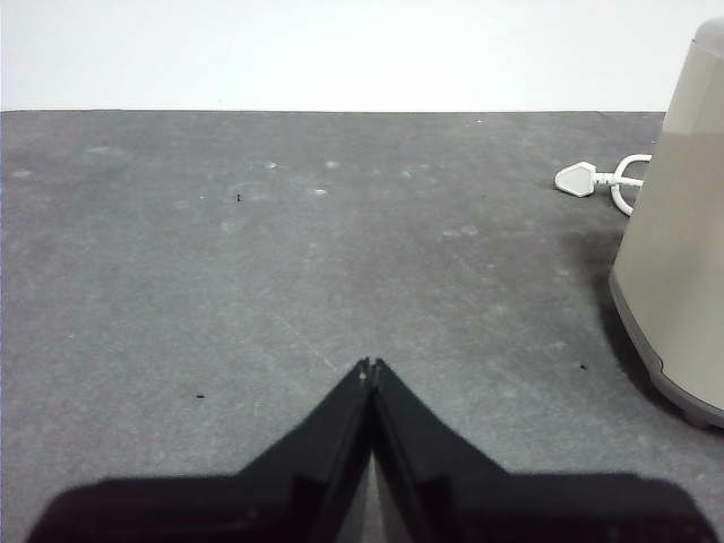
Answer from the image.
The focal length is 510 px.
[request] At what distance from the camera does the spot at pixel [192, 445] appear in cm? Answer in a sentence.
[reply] The camera sees the spot at pixel [192, 445] at a depth of 24.9 cm.
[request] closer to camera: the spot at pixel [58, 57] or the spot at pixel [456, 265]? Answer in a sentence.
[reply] When the spot at pixel [58, 57] and the spot at pixel [456, 265] are compared by distance to the camera, the closer is the spot at pixel [456, 265].
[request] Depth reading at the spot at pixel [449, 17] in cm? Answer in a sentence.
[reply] The z-distance from the camera to the spot at pixel [449, 17] is 68.2 cm.
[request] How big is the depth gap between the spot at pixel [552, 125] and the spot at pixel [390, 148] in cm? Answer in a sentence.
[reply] Relative to the camera, the spot at pixel [552, 125] is deeper than the spot at pixel [390, 148] by 9.5 cm.
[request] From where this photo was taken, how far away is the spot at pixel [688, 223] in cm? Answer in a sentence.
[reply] The spot at pixel [688, 223] appears at a camera distance of 25.2 cm.
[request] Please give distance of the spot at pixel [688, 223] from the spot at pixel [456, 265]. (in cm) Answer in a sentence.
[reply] The vector from the spot at pixel [688, 223] to the spot at pixel [456, 265] has a length of 17.0 cm.
